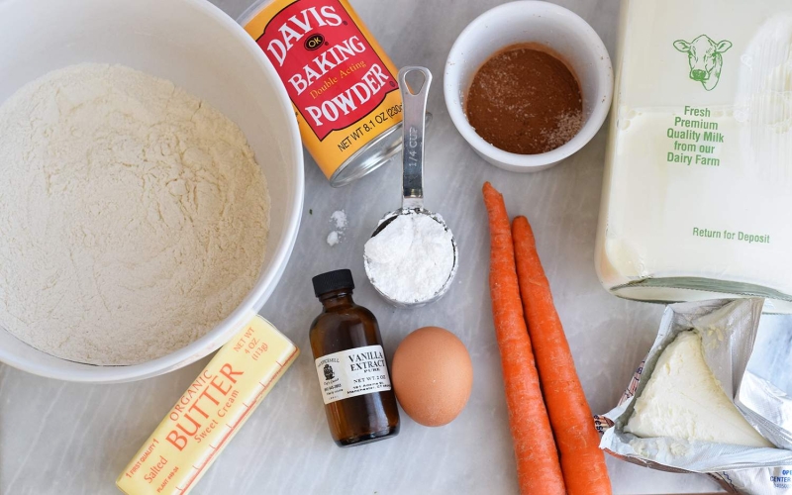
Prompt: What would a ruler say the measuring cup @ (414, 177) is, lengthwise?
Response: 14.1 centimetres

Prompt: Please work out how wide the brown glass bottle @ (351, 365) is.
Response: 3.9 centimetres

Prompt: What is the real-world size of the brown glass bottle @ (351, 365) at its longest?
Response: 10.0 centimetres

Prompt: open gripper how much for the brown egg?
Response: 4.6 centimetres

